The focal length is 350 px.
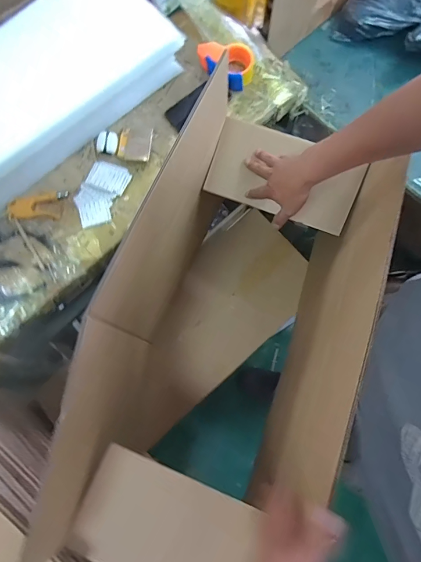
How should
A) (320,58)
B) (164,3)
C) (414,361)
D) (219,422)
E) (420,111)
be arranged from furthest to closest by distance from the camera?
(219,422)
(320,58)
(164,3)
(420,111)
(414,361)

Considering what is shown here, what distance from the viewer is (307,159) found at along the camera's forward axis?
50.8 centimetres

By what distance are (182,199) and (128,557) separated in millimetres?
603

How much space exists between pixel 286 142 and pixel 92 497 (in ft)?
2.333

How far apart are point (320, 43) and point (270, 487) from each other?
3.759 feet

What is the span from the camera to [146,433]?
828 millimetres

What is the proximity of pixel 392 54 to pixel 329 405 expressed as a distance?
0.997 m

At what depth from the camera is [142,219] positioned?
688 millimetres

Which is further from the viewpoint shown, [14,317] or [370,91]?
[370,91]

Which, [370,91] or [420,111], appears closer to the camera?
[420,111]

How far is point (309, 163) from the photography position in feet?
1.666

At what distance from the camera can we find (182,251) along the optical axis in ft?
2.377

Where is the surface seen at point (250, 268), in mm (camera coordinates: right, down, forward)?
(120, -37, 1045)

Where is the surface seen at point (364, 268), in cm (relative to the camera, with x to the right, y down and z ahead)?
(26.4, -2.1, 60.7)

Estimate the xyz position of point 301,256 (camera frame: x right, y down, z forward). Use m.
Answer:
(0.261, -0.071, 1.013)

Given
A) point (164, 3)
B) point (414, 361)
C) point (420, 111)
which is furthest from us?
point (164, 3)

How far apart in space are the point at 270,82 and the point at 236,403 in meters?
1.180

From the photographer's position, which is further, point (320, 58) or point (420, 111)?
point (320, 58)

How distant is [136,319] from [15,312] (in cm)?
29.1

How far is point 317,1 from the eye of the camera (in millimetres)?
951

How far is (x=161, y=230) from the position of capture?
2.315ft

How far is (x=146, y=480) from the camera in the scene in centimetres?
52.5

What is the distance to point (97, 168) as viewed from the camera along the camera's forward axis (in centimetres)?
84.2
